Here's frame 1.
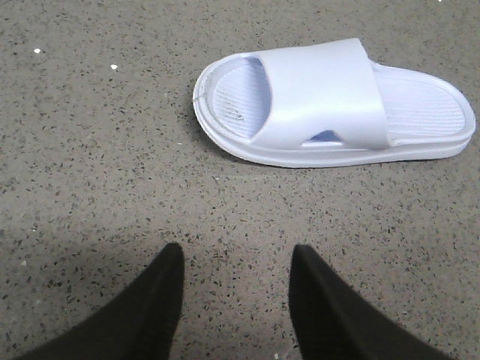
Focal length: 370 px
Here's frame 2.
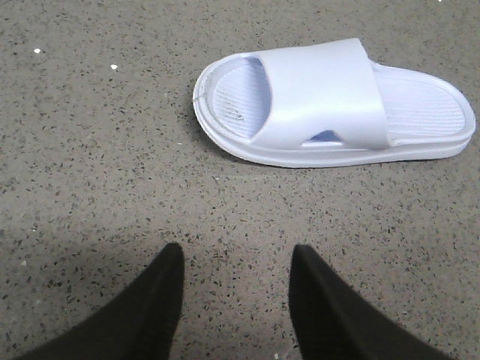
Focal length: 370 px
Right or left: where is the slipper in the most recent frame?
right
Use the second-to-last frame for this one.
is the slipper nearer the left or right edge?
right
